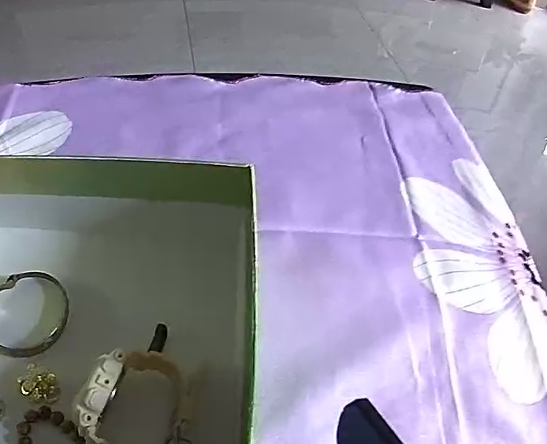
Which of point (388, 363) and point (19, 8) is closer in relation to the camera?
point (388, 363)

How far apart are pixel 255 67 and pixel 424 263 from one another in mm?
1065

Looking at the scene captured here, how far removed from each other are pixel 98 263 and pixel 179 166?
0.299 ft

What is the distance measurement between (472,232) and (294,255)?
165 mm

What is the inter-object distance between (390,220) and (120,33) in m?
1.243

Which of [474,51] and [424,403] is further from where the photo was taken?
[474,51]

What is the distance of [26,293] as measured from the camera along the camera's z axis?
0.292 meters

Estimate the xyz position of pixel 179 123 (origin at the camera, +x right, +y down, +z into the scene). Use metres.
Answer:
(-0.081, -0.087, 0.424)

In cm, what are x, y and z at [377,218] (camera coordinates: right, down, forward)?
(8.3, -0.4, 38.7)

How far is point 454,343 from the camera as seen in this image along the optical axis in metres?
0.325

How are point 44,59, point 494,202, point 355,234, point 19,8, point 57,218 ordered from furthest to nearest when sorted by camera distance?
point 19,8, point 44,59, point 494,202, point 355,234, point 57,218

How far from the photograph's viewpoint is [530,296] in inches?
14.35

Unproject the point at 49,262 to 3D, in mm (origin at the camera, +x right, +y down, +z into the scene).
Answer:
(-151, 27, 310)

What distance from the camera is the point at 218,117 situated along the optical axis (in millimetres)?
437

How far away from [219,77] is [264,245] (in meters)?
0.211

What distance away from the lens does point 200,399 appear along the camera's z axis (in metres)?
0.268

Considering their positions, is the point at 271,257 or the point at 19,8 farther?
the point at 19,8

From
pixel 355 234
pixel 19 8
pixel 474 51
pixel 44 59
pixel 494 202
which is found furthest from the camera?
pixel 474 51

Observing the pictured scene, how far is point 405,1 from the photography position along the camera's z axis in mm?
1815

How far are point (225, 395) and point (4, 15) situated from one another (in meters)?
1.635

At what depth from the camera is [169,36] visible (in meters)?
1.368

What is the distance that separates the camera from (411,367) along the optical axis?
308 mm

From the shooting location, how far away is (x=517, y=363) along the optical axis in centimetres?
32.3
